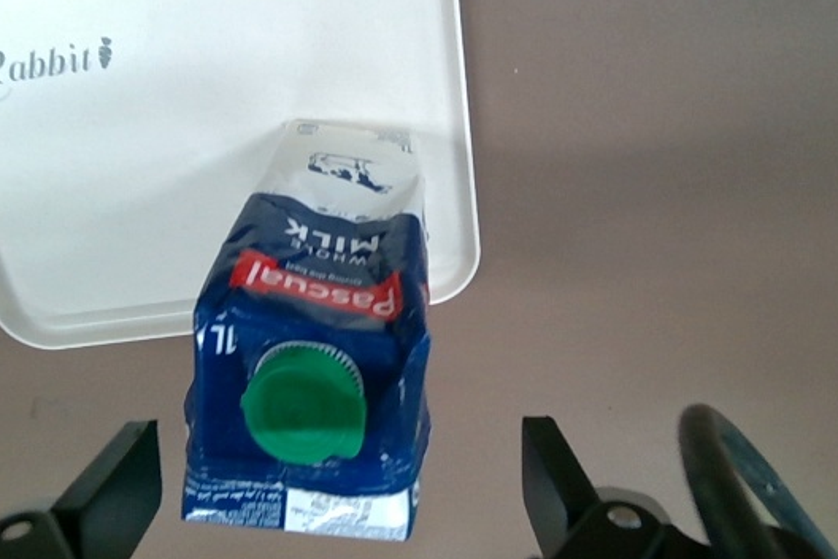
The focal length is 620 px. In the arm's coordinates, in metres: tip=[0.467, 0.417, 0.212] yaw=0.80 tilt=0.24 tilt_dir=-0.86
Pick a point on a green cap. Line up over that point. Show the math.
Green cap: at (305, 407)
Going straight down, the gripper lands at: (341, 422)
Error right in the image ≈ -0.011 m
Error up in the image ≈ 0.004 m
Image right, in the arm's axes = (cos(yaw), sin(yaw)) = (cos(0.80), sin(0.80)) = (0.697, 0.717)
Image up, in the arm's axes = (-sin(yaw), cos(yaw)) = (-0.717, 0.697)
Move = error right * image right + error up * image up = -0.011 * (0.697, 0.717) + 0.004 * (-0.717, 0.697) = (-0.011, -0.005) m
New position = tip + move = (0.467, 0.417) + (-0.011, -0.005) = (0.456, 0.412) m
Distance to move = sqrt((-0.011)^2 + (-0.005)^2) = 0.012 m
Lined up to begin with (within 0.02 m)? 0.012 < 0.02, so yes
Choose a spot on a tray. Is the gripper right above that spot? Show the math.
Tray: at (100, 107)
Going straight down, the gripper lands at: (341, 422)
Error right in the image ≈ -0.151 m
Error up in the image ≈ 0.046 m
Image right, in the arm's axes = (cos(yaw), sin(yaw)) = (cos(0.80), sin(0.80)) = (0.697, 0.717)
Image up, in the arm's axes = (-sin(yaw), cos(yaw)) = (-0.717, 0.697)
Move = error right * image right + error up * image up = -0.151 * (0.697, 0.717) + 0.046 * (-0.717, 0.697) = (-0.138, -0.076) m
New position = tip + move = (0.467, 0.417) + (-0.138, -0.076) = (0.329, 0.341) m
Distance to move = sqrt((-0.138)^2 + (-0.076)^2) = 0.158 m
Lined up (within 0.02 m)? 0.158 >= 0.02, so no
